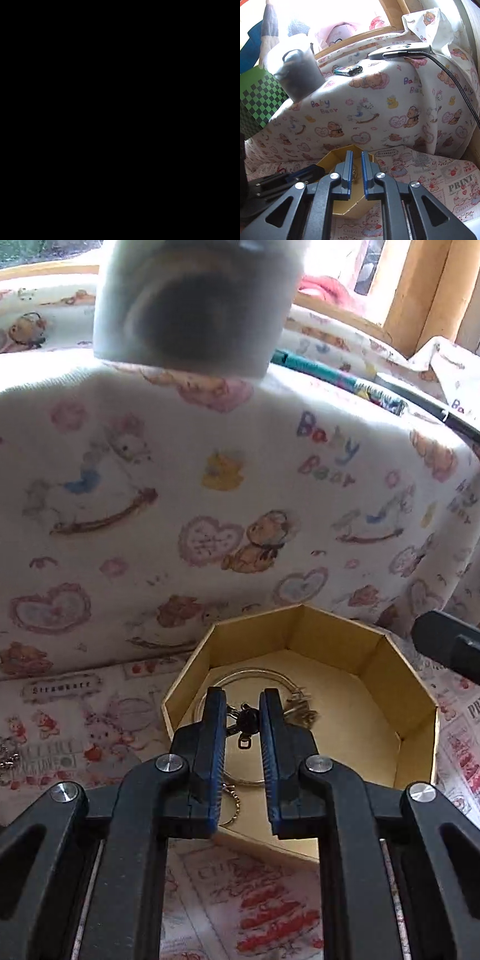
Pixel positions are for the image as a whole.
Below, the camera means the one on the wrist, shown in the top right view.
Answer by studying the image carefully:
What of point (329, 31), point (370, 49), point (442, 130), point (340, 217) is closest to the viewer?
point (340, 217)

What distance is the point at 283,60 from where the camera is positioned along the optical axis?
0.413 feet

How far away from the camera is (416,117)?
0.166 meters

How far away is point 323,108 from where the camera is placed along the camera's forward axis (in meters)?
0.157

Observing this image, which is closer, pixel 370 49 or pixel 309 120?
pixel 309 120

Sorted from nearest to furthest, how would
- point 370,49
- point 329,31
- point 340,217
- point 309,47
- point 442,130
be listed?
1. point 340,217
2. point 309,47
3. point 442,130
4. point 370,49
5. point 329,31

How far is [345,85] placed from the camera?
0.139 meters

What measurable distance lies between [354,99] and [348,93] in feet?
0.033

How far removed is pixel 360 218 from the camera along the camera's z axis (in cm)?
11.5

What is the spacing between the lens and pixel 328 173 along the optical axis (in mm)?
201

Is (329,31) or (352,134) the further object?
(329,31)

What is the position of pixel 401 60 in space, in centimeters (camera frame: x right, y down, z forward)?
(5.2, -7.6, 12.1)

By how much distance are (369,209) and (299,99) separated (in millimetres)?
206

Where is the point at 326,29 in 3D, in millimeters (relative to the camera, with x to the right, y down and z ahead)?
(-90, -254, 232)

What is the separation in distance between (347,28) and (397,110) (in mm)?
283

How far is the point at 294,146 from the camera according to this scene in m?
0.230

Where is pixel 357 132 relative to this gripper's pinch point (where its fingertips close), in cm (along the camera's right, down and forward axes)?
(-0.2, -1.9, 6.7)

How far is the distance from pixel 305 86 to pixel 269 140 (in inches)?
7.67

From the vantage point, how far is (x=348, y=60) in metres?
0.212

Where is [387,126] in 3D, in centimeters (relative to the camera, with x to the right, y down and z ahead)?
(4.3, 1.1, 17.5)

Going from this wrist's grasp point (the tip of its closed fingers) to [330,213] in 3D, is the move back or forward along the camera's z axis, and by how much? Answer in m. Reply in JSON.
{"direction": "back", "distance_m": 0.083}

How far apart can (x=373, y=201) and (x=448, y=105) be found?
0.185m

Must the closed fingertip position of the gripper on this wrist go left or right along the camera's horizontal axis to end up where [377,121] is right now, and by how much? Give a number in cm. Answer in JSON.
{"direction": "right", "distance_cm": 2.9}

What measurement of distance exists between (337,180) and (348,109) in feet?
0.331

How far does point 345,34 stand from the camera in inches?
9.83

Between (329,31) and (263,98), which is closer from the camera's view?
(263,98)

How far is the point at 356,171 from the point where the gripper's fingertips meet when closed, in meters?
0.080
